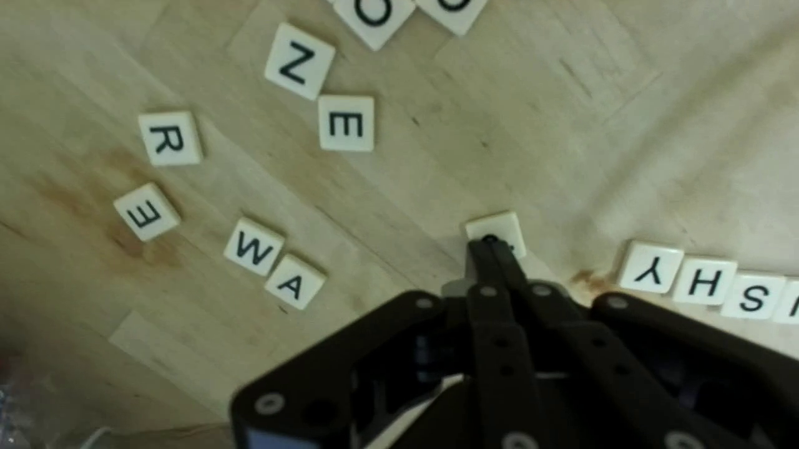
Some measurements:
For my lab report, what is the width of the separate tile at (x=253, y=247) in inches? Approx. 0.8 inches.
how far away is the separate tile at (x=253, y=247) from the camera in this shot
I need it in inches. Approx. 7.0 inches.
